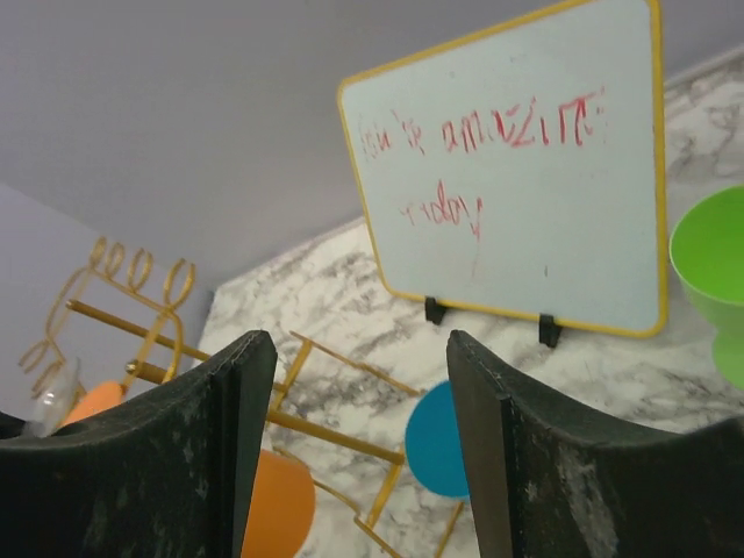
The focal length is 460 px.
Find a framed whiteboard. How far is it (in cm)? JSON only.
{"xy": [505, 144], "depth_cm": 41.8}
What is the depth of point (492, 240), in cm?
47.2
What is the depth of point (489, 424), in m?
0.09
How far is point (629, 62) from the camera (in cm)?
32.2
